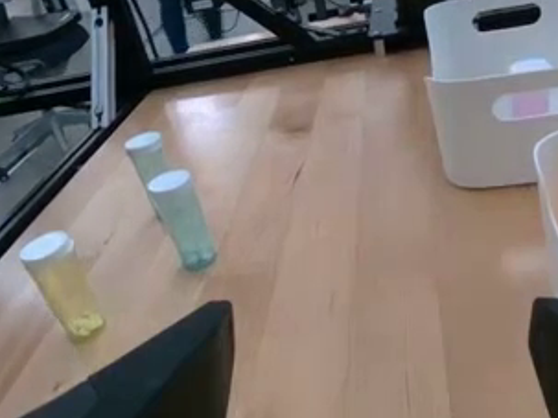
the spot at [433, 249] depth (from camera): 35.3 cm
distance from the spot at [433, 249] to the spot at [139, 409]: 30.5 cm
more distant: the spot at [330, 214] or the spot at [188, 65]: the spot at [188, 65]
d(the spot at [188, 65], the spot at [312, 291]): 50.8 cm
